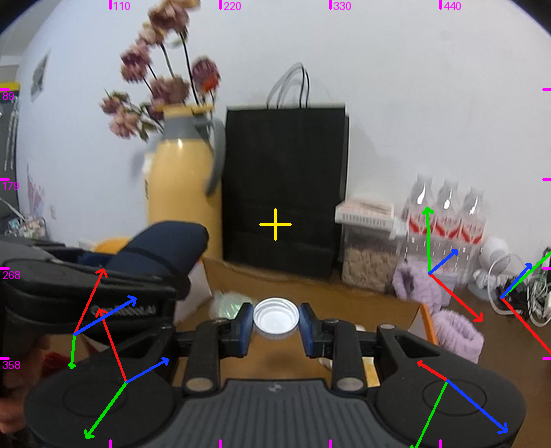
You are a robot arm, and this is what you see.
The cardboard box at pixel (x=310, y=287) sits 338 millimetres from the camera.
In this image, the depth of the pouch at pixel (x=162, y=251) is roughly 190 millimetres.
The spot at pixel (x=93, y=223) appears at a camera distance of 955 millimetres.
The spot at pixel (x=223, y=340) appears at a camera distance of 97 millimetres.
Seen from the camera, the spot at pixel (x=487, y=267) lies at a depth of 414 millimetres.
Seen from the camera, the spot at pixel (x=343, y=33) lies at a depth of 422 millimetres.
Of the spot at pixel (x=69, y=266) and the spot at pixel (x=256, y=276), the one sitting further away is the spot at pixel (x=256, y=276).
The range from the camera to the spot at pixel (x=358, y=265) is 459 millimetres.
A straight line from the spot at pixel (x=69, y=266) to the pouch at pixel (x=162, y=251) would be 91 millimetres long.
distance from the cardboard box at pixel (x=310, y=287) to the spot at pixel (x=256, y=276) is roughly 78 millimetres
